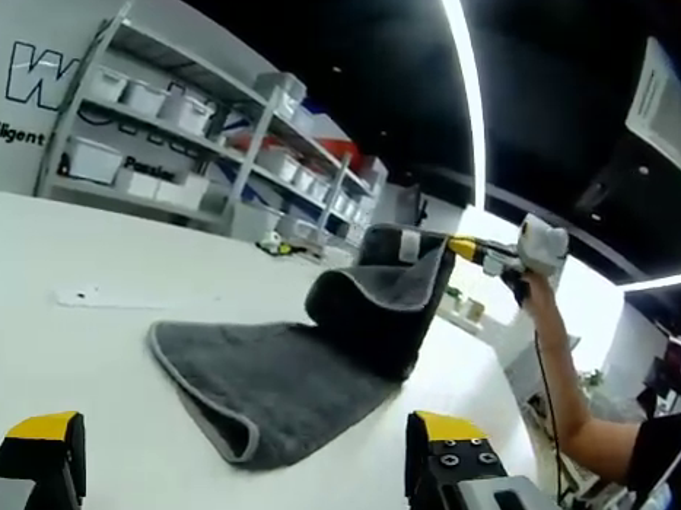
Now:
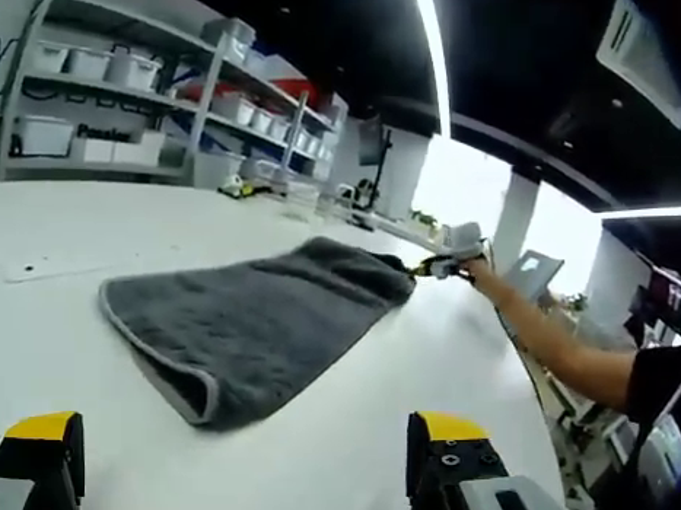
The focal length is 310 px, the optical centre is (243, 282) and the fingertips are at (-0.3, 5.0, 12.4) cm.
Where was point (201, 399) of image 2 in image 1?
[242, 442]
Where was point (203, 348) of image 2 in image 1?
[243, 397]
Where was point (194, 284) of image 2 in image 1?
[237, 338]
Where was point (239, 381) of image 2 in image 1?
[275, 429]
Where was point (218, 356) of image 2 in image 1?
[256, 405]
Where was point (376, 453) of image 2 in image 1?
[384, 506]
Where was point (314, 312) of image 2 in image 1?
[341, 376]
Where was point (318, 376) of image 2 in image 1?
[341, 433]
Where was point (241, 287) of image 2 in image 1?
[278, 346]
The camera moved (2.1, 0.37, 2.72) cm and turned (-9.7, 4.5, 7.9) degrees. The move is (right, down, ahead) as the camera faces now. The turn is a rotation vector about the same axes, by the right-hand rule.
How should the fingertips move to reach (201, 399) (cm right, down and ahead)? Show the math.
In image 1: (242, 442)
Lens distortion: too large to triangulate
Depth by eye ≈ 18.7 cm
Right of the camera ≈ -2.7 cm
Down from the camera ≈ 7.5 cm
From the fingertips = (right, down, depth) − fingertips = (-2.7, 7.5, 18.7) − (-0.3, 5.0, 12.4) = (-2.4, 2.5, 6.3) cm
Is that point where the fingertips would close? no
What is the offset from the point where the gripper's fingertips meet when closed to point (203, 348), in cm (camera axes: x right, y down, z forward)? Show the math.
In image 1: (243, 397)
Lens distortion: too large to triangulate
Depth by eye ≈ 23.4 cm
Right of the camera ≈ -3.1 cm
Down from the camera ≈ 5.2 cm
From the fingertips = (right, down, depth) − fingertips = (-3.1, 5.2, 23.4) − (-0.3, 5.0, 12.4) = (-2.8, 0.2, 11.0) cm
Is that point where the fingertips would close? no
